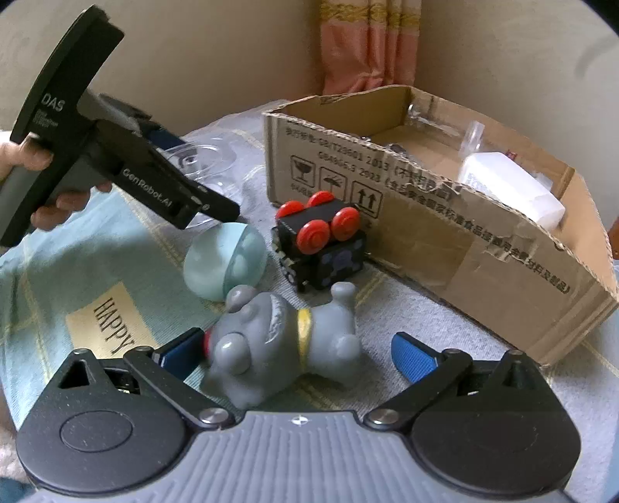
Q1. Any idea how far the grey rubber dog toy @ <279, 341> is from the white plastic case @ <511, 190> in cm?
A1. 19.8

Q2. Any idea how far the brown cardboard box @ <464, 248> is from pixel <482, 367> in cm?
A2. 7.7

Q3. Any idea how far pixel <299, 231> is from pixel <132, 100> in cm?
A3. 50.5

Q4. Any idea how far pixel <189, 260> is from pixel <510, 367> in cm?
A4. 17.0

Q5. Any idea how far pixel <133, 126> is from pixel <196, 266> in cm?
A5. 12.0

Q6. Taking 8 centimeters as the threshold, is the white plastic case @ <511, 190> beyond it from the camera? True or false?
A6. true

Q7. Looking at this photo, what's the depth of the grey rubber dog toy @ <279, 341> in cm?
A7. 11.1

